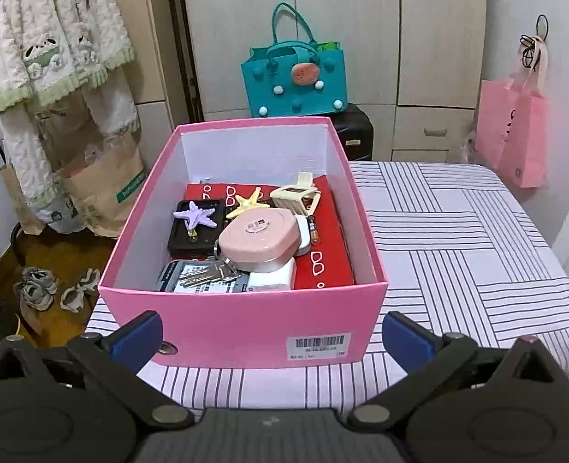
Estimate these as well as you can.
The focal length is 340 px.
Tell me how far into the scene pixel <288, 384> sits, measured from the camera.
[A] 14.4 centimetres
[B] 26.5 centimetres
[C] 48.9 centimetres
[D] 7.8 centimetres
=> B
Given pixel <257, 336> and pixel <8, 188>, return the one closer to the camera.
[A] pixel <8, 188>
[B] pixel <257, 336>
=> B
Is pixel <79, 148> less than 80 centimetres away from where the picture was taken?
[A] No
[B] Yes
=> A
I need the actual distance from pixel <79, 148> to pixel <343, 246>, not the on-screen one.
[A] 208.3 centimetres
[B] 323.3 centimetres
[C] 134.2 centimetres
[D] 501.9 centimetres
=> C
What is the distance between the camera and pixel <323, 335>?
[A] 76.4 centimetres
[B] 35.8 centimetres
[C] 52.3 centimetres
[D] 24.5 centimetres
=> D
